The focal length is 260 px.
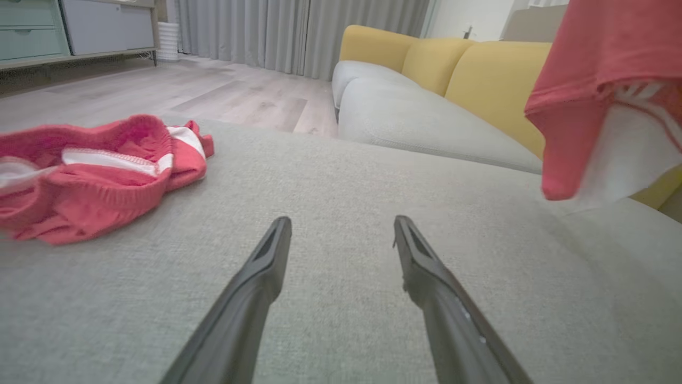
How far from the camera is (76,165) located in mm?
191

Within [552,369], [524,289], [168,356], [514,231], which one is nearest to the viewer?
[168,356]

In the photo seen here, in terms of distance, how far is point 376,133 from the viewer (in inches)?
26.36

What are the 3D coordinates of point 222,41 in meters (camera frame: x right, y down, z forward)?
(-1.487, -2.039, 3.196)

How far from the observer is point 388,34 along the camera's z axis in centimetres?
253.6

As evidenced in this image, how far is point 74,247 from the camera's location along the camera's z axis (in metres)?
0.172

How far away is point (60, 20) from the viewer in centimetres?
139.0

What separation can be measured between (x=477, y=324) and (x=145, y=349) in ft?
0.538

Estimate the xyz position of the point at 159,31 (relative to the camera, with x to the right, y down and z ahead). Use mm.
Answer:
(-1715, -1625, 2361)

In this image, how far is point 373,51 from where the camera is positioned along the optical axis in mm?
2581

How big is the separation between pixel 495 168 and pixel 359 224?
0.344m

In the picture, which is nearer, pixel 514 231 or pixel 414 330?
pixel 414 330

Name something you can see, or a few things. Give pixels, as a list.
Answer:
- garment (581,106)

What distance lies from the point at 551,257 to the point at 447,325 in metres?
0.257

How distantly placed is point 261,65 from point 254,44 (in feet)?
0.819

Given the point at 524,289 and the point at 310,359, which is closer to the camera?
the point at 310,359

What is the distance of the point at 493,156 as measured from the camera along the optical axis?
0.670m

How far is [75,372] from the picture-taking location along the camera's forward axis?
0.121m
